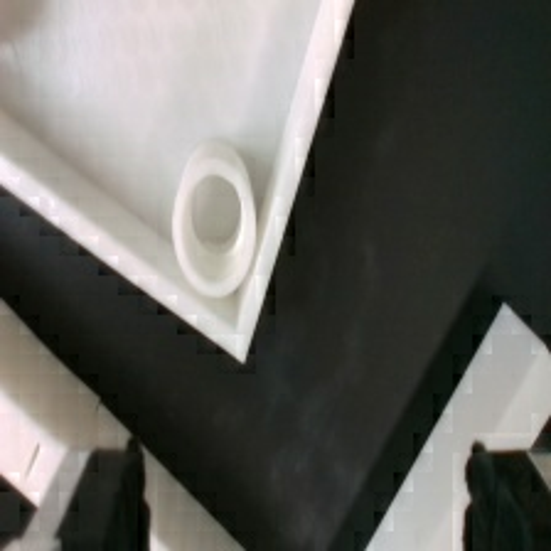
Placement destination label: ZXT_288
Prompt: please estimate depth for pixel x=271, y=87
Give it in inches. Tell me briefly.
Response: The range from the camera to pixel x=271, y=87 is 6.8 inches.

Prompt: Who's farther from the camera here, pixel x=340, y=372 or pixel x=229, y=146? Use a full sentence.
Response: When pixel x=340, y=372 and pixel x=229, y=146 are compared by camera distance, the farther is pixel x=340, y=372.

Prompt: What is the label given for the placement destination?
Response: The placement destination label is ZXT_288.

Prompt: So how far away from us is pixel x=195, y=389 in this picture in inches? Tell me briefly.
Response: The z-distance from the camera to pixel x=195, y=389 is 7.8 inches.

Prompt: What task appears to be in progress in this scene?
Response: The gripper appears to be positioned to pick up or place a ring-shaped object in the tray, although the photo does not show which.

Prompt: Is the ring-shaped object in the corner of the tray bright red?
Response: No, the ring-shaped object is white.

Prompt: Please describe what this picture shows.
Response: A white ring-shaped object rests in the corner of a shallow white tray on a dark surface, with other pale objects and dark gripper parts visible near the lower edges.

